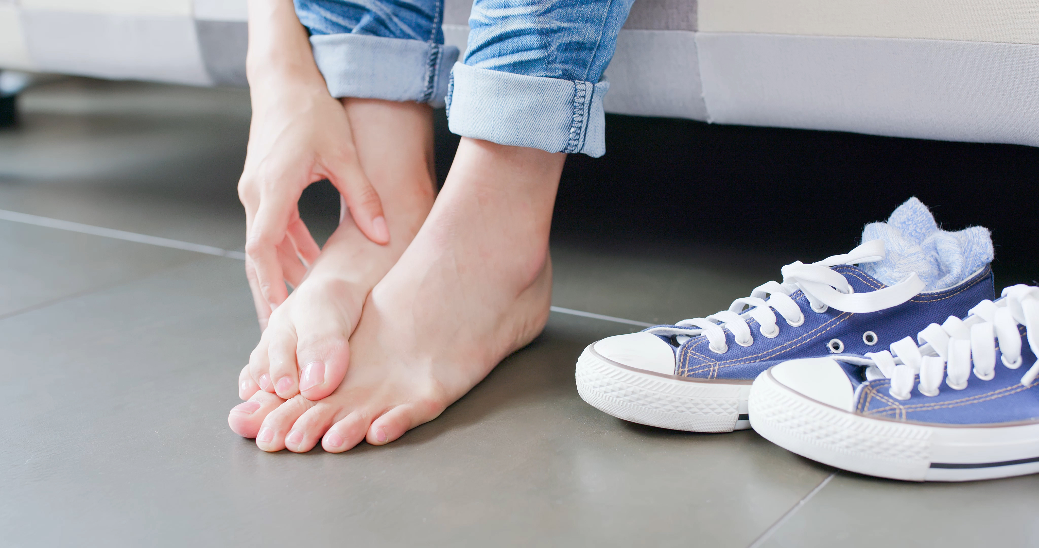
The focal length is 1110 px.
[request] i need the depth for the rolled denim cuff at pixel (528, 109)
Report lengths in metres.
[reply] 0.696 metres.
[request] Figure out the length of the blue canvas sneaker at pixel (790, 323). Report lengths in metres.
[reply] 0.264 metres.
